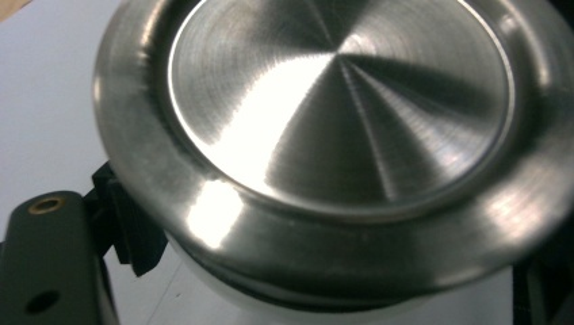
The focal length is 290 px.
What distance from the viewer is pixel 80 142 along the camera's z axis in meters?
0.233

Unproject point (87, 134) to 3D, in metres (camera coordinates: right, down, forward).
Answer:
(-0.162, -0.023, 0.237)

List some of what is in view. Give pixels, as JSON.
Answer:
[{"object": "lid", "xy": [339, 114]}]

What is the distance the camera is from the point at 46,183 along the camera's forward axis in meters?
0.216

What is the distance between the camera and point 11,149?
0.752ft

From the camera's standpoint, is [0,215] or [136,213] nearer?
[136,213]

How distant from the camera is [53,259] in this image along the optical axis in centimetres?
5.9

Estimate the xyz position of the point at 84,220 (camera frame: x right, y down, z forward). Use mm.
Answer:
(-48, 14, 70)

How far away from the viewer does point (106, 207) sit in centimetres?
8.1

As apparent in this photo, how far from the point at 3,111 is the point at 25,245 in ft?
0.881

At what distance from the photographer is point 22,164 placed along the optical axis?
223mm

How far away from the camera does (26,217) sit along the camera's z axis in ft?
0.228

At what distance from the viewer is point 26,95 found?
256mm

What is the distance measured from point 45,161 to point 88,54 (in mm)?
118

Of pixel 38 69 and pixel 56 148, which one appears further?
pixel 38 69

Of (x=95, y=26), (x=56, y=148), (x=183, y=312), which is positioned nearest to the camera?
(x=183, y=312)

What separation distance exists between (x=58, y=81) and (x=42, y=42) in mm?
63

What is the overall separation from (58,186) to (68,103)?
0.080 meters
